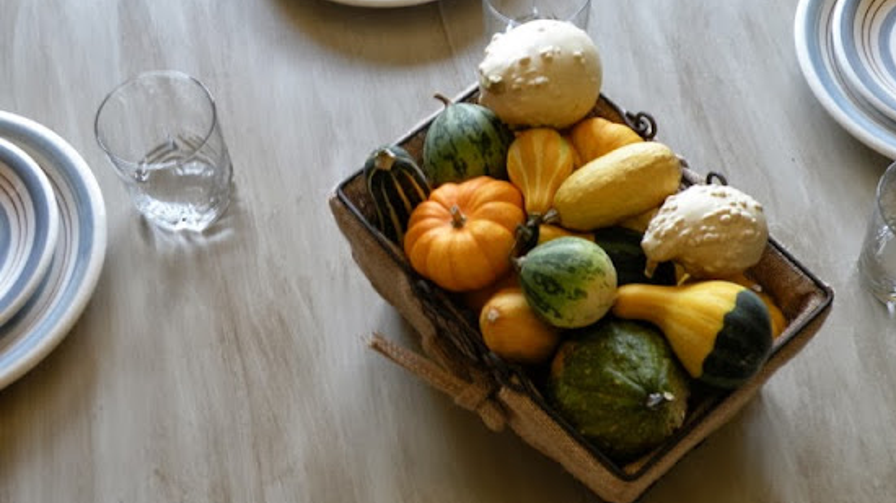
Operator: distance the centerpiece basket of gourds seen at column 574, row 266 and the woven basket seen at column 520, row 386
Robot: Approximately 3.5 in.
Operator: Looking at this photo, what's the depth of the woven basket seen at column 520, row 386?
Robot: Approximately 41.4 in.
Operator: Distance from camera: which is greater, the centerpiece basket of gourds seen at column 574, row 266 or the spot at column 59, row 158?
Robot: The spot at column 59, row 158.
